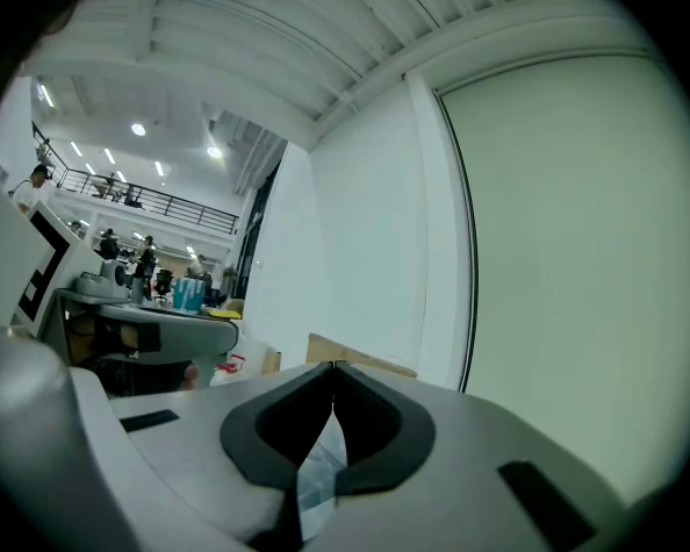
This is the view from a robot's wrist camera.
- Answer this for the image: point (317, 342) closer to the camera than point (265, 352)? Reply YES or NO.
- YES
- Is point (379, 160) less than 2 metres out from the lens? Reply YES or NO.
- YES
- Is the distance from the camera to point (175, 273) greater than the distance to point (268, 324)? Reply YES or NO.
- YES
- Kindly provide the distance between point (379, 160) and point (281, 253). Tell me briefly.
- The direct distance between point (379, 160) and point (281, 253) works out to 1.11 metres.
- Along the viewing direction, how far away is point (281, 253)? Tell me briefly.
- Point (281, 253) is at a depth of 1.52 metres.
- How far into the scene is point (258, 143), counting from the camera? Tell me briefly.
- Point (258, 143) lies at roughly 3.77 metres from the camera.
